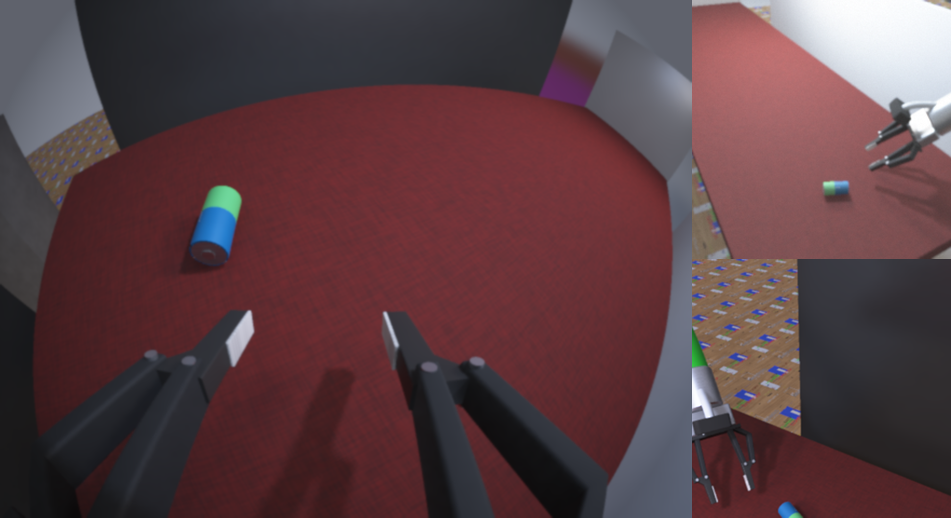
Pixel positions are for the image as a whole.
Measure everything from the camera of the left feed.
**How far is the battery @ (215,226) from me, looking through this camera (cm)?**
about 15.1 centimetres

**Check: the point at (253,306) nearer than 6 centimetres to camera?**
no

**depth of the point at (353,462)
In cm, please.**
about 10.5 centimetres

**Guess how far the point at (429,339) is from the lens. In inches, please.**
about 5.7 inches

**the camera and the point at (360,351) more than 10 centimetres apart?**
yes

